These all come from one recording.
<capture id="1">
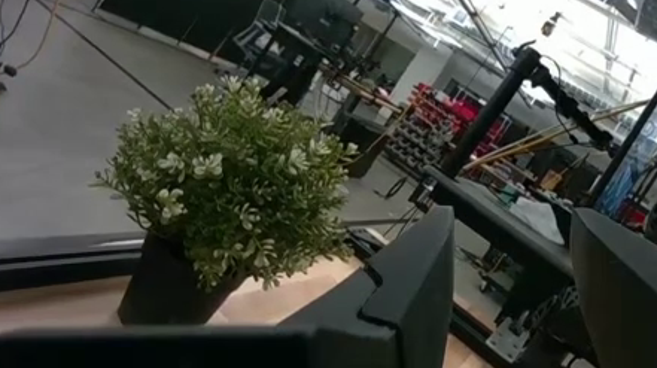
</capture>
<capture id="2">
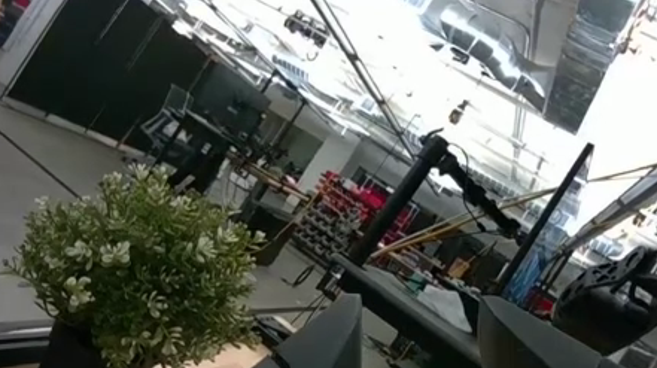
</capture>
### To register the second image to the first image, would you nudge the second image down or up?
up

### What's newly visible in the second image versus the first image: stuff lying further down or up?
up

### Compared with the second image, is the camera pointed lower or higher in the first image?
lower

